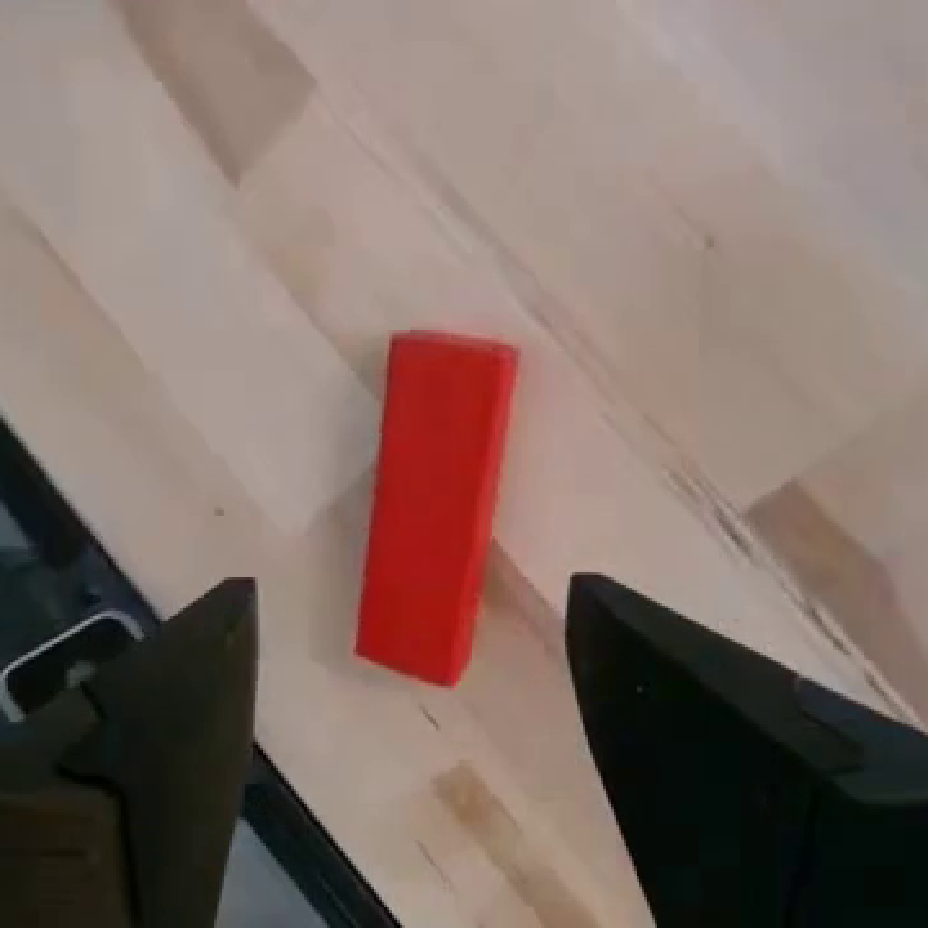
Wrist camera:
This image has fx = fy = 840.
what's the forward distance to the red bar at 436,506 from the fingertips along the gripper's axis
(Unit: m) roughly 0.068 meters
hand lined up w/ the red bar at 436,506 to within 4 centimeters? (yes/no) yes
